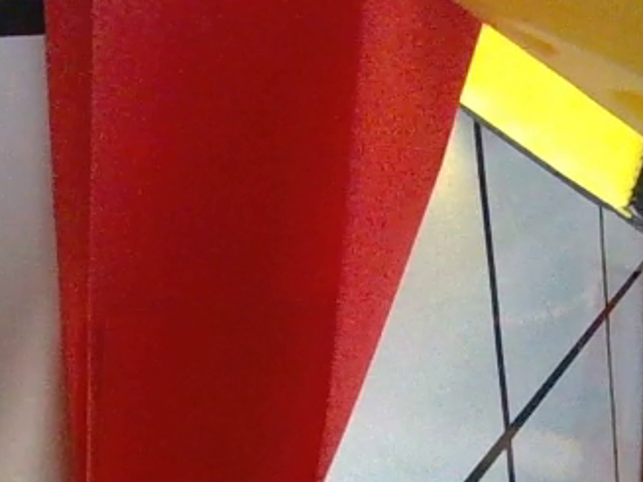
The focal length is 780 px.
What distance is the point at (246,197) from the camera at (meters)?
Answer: 0.086 meters
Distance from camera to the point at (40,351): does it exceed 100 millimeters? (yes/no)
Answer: no
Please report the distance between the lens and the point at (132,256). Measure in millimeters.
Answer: 83 millimeters
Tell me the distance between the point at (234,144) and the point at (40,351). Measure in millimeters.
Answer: 30 millimeters
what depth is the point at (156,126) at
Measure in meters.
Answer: 0.082 meters
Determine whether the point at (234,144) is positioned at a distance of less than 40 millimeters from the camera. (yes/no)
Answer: no
